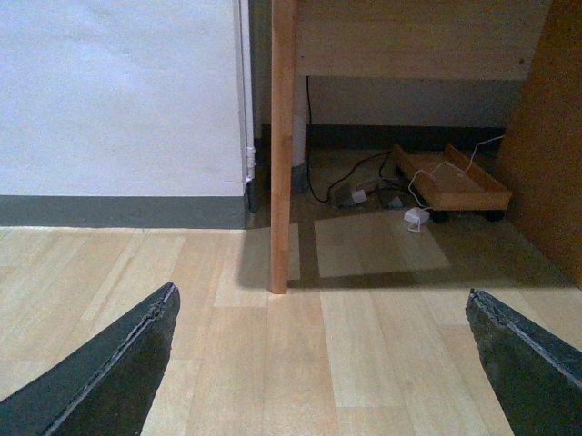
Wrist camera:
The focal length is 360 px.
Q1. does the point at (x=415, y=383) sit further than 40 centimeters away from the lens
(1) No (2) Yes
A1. 2

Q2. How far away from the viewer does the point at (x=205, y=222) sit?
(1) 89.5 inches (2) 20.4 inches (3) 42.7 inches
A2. 3

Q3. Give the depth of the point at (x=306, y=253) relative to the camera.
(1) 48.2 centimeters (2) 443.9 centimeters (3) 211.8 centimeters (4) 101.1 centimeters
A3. 4

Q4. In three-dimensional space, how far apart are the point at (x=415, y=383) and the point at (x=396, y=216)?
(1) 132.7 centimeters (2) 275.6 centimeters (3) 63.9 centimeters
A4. 3

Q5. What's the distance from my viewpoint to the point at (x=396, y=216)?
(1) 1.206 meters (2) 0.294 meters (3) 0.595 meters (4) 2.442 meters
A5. 1

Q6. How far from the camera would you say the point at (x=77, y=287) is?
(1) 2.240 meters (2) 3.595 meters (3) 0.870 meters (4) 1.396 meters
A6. 3

